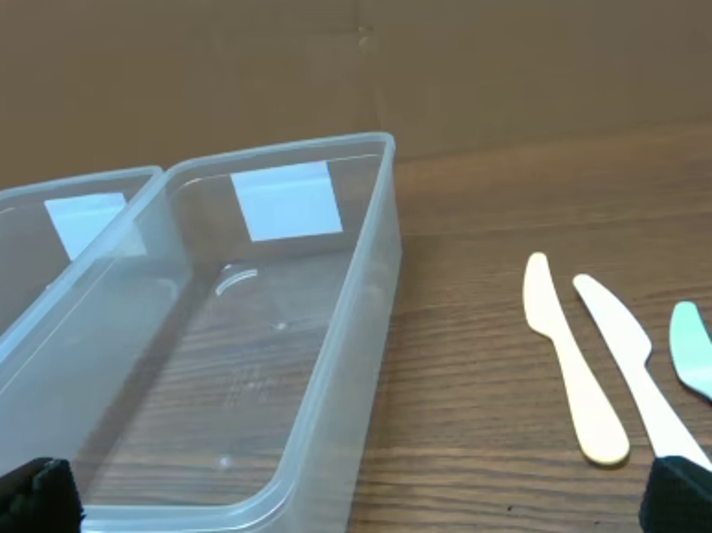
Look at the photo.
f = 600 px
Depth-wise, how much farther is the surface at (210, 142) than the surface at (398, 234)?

21.2 cm.

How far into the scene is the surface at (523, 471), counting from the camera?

29.4 cm.

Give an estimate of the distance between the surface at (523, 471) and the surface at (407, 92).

40.6 cm.

